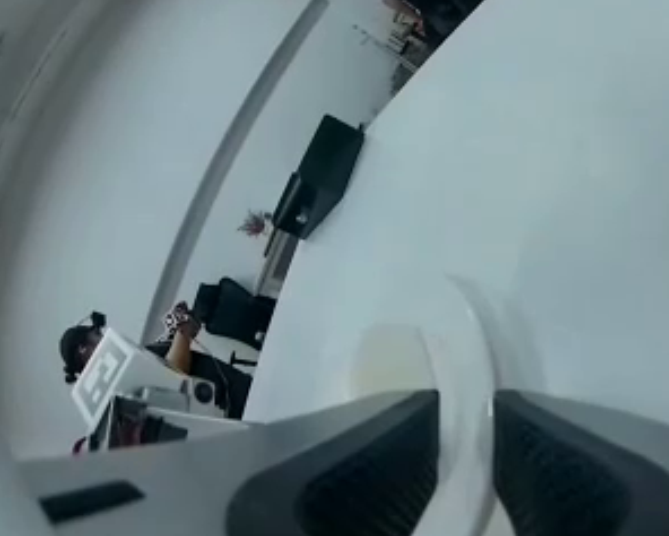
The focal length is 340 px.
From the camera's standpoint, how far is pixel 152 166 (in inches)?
111.89

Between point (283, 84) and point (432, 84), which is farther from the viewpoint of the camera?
point (283, 84)

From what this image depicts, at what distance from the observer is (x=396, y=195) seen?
0.31 metres

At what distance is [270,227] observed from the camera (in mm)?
3030

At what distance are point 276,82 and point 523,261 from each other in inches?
135.30

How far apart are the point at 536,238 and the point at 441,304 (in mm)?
66

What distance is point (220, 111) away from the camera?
291.8cm

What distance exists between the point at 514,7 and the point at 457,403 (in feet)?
1.03

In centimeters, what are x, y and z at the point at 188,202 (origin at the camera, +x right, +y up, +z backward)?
(-124.4, 52.1, -294.0)

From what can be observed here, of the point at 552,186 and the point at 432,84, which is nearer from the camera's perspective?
the point at 552,186

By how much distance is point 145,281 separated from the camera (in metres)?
2.92

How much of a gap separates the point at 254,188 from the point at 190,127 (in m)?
0.76

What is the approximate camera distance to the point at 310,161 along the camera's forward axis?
53.6 centimetres

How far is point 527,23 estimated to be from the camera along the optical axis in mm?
186

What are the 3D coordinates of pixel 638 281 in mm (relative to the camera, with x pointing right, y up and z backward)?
(86, -7, -73)

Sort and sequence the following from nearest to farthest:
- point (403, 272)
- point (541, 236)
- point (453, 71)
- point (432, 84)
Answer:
point (541, 236) < point (403, 272) < point (453, 71) < point (432, 84)

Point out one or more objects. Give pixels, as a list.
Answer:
- plate (464, 372)

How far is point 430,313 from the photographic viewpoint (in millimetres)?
181
